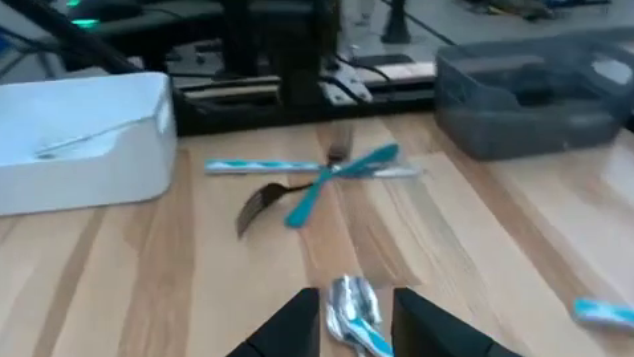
Question: Along the approach vector, what's the offset from the TCP to the spoon at pixel [350, 311]?
Answer: approximately 152 mm

